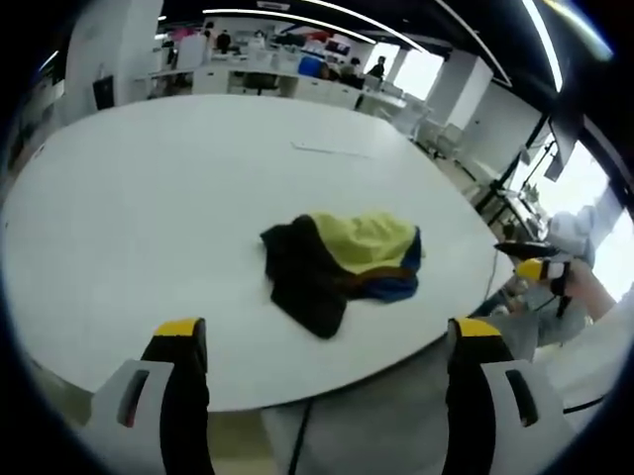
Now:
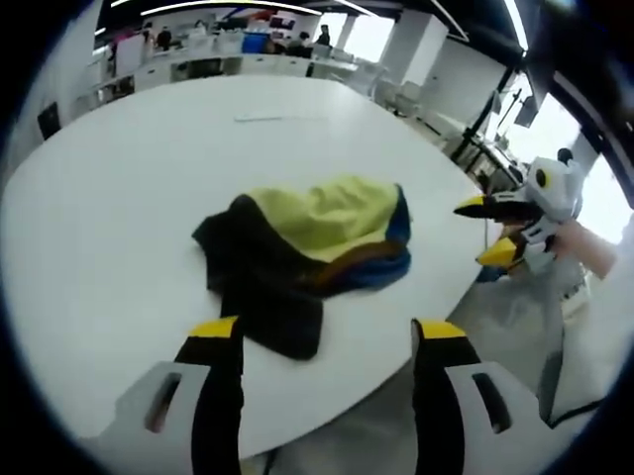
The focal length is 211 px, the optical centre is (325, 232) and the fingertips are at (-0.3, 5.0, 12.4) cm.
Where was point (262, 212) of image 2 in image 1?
[317, 229]
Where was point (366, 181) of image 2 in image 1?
[393, 219]
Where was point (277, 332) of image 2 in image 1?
[312, 315]
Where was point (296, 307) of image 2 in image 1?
[333, 299]
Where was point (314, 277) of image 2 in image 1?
[345, 283]
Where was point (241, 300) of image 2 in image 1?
[290, 287]
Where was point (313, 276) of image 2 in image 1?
[344, 281]
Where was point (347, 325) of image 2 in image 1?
[362, 321]
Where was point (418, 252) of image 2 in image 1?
[425, 281]
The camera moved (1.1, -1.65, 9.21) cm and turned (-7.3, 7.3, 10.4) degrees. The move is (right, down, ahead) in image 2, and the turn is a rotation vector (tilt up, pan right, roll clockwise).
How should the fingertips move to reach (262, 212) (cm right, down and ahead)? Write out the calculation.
Match in image 1: (317, 229)
Lens distortion: too large to triangulate
Estimated depth ~ 20.9 cm
Right of the camera ~ -6.5 cm
Down from the camera ~ -2.0 cm
From the fingertips = (right, down, depth) - fingertips = (-6.5, -2.0, 20.9) - (-0.3, 5.0, 12.4) = (-6.2, -7.0, 8.5) cm
If I closed now, would that point be between the fingertips? no
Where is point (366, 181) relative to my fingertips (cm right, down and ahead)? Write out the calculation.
Match in image 1: (393, 219)
Lens distortion: small
With the camera's turn undone = (393, 219) rotated by (7.3, -7.3, -10.4) degrees = (360, 183)
Disparity in x = 360 - 366 = -6 px, too small to triangulate
Estimated depth ~ 28.8 cm
Right of the camera ~ 5.8 cm
Down from the camera ~ -7.1 cm
From the fingertips = (right, down, depth) - fingertips = (5.8, -7.1, 28.8) - (-0.3, 5.0, 12.4) = (6.1, -12.1, 16.4) cm
If I closed now, would that point be between the fingertips? no
